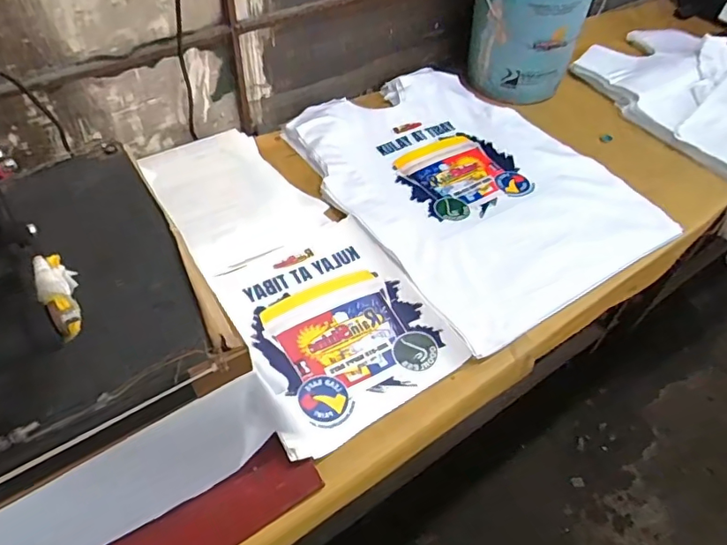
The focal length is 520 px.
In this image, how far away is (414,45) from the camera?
54.69 inches

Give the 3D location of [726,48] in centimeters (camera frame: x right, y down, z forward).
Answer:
(101.3, -62.6, 144.8)

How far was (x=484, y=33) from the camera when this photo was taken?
4.255 feet

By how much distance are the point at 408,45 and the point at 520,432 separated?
110.1 centimetres

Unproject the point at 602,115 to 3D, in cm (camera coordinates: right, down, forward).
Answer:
(59.1, -39.0, 128.4)

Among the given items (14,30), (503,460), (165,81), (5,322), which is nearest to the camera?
(5,322)

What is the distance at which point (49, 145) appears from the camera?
0.959m

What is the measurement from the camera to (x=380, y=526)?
4.366 feet

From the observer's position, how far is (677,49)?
142.4cm

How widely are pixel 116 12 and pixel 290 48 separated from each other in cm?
37.4

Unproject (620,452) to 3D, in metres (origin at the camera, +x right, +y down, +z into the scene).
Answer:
(0.732, 0.513, 1.477)

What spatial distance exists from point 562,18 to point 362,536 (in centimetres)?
133.4

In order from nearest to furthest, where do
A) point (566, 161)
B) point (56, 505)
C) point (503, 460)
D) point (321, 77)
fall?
point (56, 505), point (566, 161), point (321, 77), point (503, 460)

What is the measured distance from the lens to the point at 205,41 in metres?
1.016

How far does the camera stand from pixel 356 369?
31.91 inches

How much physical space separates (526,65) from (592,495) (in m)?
1.141

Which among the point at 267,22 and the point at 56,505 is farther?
the point at 267,22

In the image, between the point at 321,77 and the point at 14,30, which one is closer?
the point at 14,30

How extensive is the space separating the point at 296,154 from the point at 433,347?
557 millimetres

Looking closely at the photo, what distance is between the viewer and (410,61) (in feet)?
4.654

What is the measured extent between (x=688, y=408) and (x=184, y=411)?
1486 mm

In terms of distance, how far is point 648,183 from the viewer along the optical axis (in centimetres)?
130.5

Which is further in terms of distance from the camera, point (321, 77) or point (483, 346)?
point (321, 77)
